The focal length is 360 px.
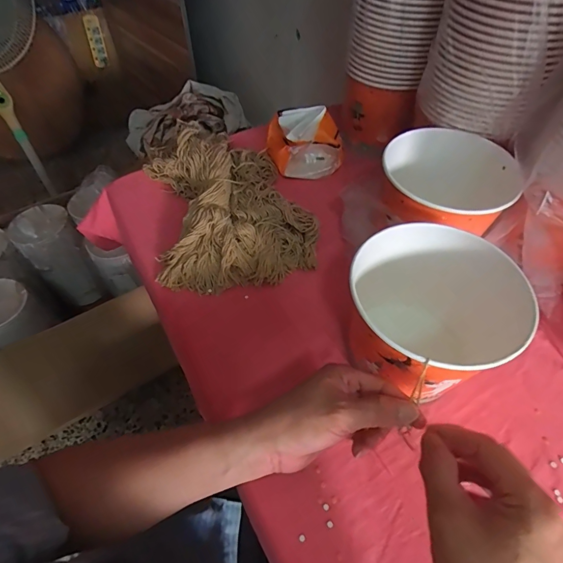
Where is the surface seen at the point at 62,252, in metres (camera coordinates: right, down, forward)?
(-0.636, -0.084, 1.033)

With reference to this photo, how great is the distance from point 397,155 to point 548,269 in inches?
9.33

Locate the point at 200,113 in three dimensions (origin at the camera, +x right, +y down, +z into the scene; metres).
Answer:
(-0.255, -0.526, 1.141)

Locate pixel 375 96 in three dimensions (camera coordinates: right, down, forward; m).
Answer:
(0.153, -0.304, 0.612)

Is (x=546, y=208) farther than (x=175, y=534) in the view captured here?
No

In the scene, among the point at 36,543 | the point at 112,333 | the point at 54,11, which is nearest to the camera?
the point at 36,543

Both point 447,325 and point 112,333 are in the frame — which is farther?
point 112,333

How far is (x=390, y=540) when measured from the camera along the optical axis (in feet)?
1.10

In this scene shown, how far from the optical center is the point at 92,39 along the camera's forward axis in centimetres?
184.0

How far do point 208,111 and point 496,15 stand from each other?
0.90m

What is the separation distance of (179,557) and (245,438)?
0.30 metres

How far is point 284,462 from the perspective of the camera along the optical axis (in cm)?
31.0

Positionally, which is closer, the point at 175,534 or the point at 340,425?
the point at 340,425

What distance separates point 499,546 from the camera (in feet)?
0.70

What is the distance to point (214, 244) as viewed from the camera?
20.15 inches

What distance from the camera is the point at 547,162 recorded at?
15.12 inches

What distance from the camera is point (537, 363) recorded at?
1.455 ft

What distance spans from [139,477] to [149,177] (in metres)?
0.50

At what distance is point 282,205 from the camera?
53.8cm

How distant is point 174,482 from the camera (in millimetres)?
331

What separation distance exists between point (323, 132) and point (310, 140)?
0.03 m

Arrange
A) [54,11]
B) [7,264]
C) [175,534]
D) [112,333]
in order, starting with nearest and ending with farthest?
[175,534] → [112,333] → [7,264] → [54,11]

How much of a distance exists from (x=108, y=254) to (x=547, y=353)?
94.9 cm
